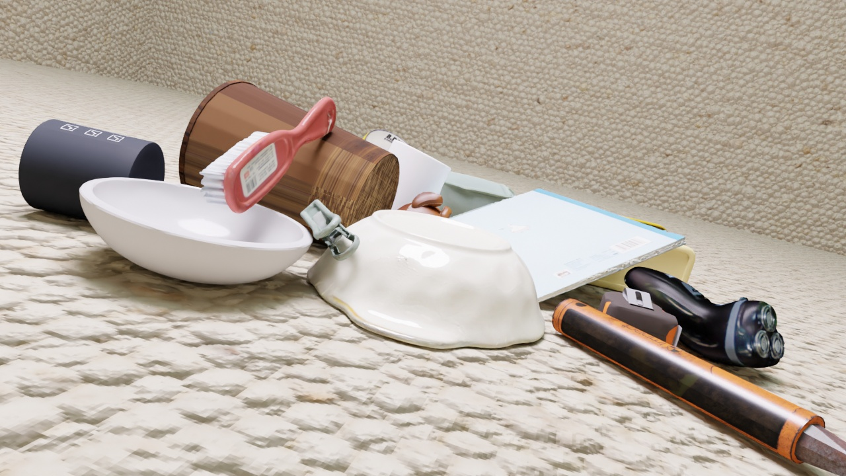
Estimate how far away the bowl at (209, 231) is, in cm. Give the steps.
Opposite edges: (79, 189), (306, 252)
Real size ≈ 16.2 cm
Size in the image = √((306 - 79)² + (252 - 189)²) = 236 px
Focal length ≈ 610 px
Depth = focal length × real size / size in the image = 610 × 16.2 / 236 = 41.9 cm
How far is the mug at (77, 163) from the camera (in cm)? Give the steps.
Opposite edges: (24, 146), (164, 179)
Real size ≈ 11.6 cm
Size in the image = √((164 - 24)² + (179 - 146)²) = 144 px
Depth = focal length × real size / size in the image = 610 × 11.6 / 144 = 49.1 cm
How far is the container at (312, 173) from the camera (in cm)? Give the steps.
Opposite edges: (189, 123), (396, 193)
Real size ≈ 20.8 cm
Size in the image = √((396 - 189)² + (193 - 123)²) = 219 px
Depth = focal length × real size / size in the image = 610 × 20.8 / 219 = 57.9 cm
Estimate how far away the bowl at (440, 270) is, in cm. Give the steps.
Opposite edges: (307, 270), (544, 330)
Real size ≈ 19.1 cm
Size in the image = √((544 - 307)² + (330 - 270)²) = 244 px
Depth = focal length × real size / size in the image = 610 × 19.1 / 244 = 47.8 cm
